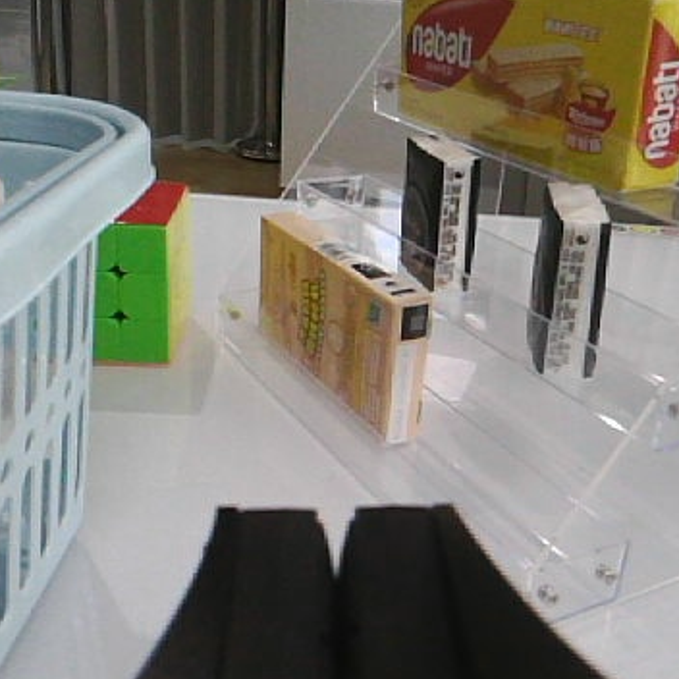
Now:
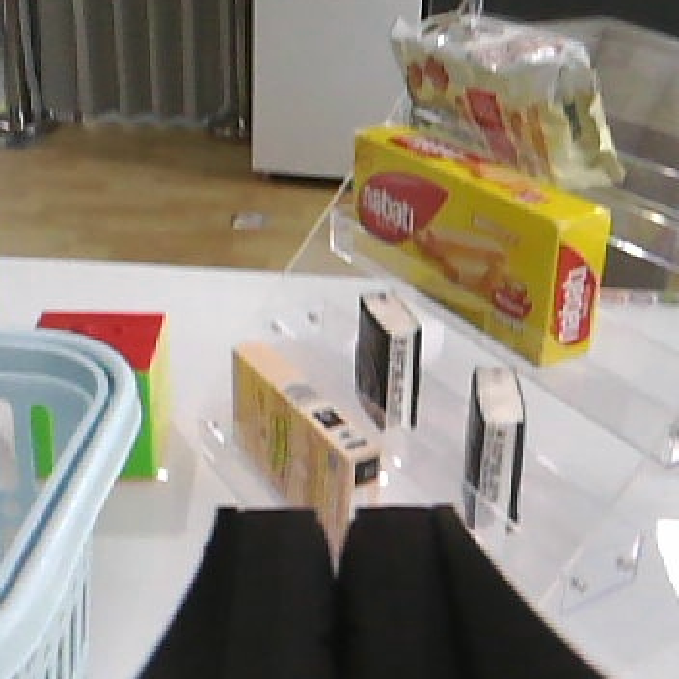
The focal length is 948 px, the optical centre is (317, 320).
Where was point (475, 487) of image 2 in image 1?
[547, 315]
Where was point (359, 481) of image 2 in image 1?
[406, 334]
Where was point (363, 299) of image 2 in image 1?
[411, 140]
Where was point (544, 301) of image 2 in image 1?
[631, 103]
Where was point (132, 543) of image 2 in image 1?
[142, 412]
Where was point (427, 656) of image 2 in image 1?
on the gripper
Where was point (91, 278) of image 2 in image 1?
hidden
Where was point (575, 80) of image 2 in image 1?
out of view
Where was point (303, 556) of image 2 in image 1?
on the gripper
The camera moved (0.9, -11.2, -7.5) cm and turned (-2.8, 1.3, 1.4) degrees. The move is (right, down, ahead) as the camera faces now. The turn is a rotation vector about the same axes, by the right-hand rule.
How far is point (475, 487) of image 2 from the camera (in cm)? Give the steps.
Match in image 1: (547, 315)
Lens distortion: small
Without the rotation = (547, 315) rotated by (2.8, -1.3, -1.4) degrees = (524, 263)
Shift in y = 263 - 487 = -224 px
Pixels from centre = 263 - 320 = -57 px
Depth = (focal length * move down - pixels from centre * move ahead) / shift = (948 * (-11.2) - (-57) * (-7.5)) / (-224) = (-10617.6 - 427.5) / (-224) = -11045.1 / (-224) = 49.3 cm
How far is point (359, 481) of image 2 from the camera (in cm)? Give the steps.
Match in image 1: (406, 334)
Lens distortion: small
Without the rotation = (406, 334) rotated by (2.8, -1.3, -1.4) degrees = (384, 286)
Shift in y = 286 - 481 = -195 px
Pixels from centre = 286 - 320 = -34 px
Depth = (focal length * move down - pixels from centre * move ahead) / shift = (948 * (-11.2) - (-34) * (-7.5)) / (-195) = (-10617.6 - 255) / (-195) = -10872.6 / (-195) = 55.8 cm
